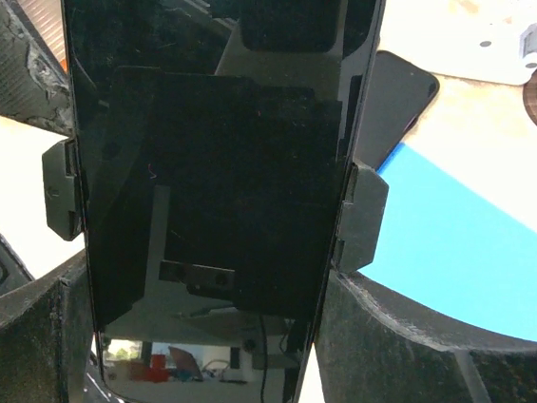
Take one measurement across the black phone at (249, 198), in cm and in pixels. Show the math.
True span ≈ 6.9 cm
Opposite edges: (83, 198), (343, 198)
Span in the image = 343 − 83 = 260 px
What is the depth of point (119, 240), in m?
0.117
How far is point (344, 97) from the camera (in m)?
0.095
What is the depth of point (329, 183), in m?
0.105
